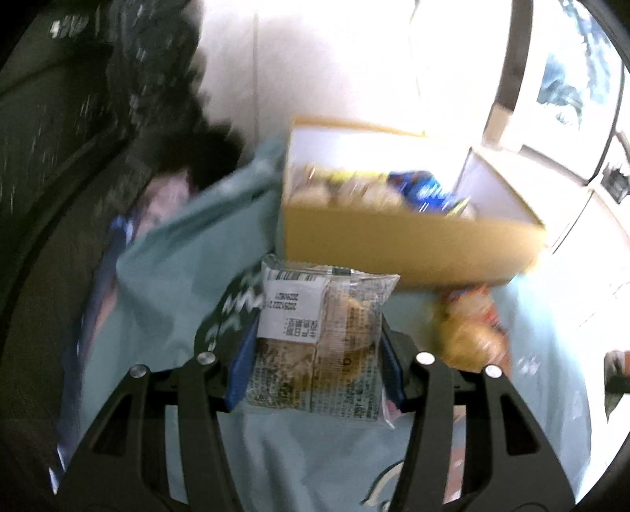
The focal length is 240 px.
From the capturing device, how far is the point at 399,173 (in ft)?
1.227

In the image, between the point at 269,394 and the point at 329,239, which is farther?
the point at 329,239

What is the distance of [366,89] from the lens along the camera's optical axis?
0.343 metres

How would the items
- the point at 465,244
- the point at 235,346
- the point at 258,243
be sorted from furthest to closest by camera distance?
the point at 258,243
the point at 465,244
the point at 235,346

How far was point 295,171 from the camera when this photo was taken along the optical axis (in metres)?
0.374

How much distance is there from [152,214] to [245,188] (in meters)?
0.158

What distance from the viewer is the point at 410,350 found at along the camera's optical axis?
79 millimetres

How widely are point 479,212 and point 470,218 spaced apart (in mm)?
222

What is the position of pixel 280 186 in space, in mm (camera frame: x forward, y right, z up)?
(366, -53, 101)

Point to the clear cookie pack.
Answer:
(319, 347)

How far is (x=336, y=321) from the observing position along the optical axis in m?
0.098

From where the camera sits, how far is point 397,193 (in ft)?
1.130

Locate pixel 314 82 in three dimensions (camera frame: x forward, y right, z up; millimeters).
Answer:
(333, 0, 280)

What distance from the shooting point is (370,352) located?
90 millimetres

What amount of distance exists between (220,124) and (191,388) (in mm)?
361

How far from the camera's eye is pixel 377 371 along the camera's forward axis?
87mm

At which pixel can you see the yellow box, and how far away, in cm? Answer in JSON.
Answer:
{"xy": [394, 244], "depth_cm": 20.3}

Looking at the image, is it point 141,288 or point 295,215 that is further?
point 141,288

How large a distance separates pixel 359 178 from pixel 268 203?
0.142 metres
